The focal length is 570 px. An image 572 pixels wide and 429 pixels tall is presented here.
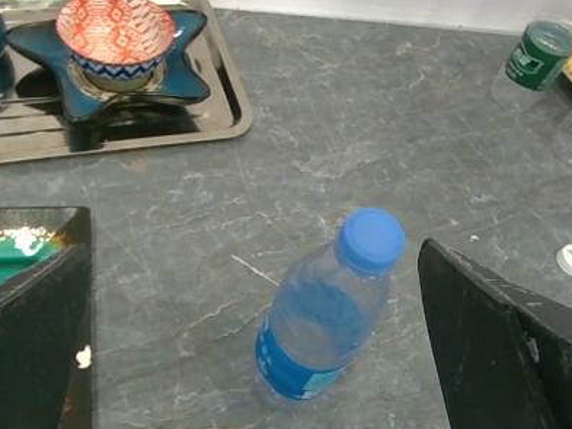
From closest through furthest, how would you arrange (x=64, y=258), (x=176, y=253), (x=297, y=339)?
(x=64, y=258) → (x=297, y=339) → (x=176, y=253)

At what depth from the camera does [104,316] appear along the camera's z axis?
46.2 centimetres

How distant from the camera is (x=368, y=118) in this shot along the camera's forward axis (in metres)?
0.664

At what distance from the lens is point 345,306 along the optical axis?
1.032ft

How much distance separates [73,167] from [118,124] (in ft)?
0.228

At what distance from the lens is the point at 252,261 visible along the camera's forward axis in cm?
52.2

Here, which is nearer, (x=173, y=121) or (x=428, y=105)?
(x=173, y=121)

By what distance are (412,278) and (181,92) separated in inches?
11.72

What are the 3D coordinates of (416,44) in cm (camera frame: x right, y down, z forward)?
(17.7, -23.2, 77.1)

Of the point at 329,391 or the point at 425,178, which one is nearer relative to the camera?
the point at 329,391

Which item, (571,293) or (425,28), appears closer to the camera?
(571,293)

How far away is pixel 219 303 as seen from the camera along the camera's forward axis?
1.611 ft

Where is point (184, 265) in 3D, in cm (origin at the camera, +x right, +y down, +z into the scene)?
(-9.0, 4.5, 50.4)

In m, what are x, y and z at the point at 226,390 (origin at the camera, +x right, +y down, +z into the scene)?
(-0.047, 0.138, 0.451)

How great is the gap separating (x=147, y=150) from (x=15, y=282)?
469 millimetres

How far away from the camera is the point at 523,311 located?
10.0 centimetres

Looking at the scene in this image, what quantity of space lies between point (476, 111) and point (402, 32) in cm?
15.8

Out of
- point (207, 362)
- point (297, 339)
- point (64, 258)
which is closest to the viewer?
point (64, 258)

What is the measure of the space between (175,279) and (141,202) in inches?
3.40

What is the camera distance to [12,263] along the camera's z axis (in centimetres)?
45.7

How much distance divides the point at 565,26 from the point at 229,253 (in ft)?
1.463

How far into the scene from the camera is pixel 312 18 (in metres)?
0.754

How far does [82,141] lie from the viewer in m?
0.552
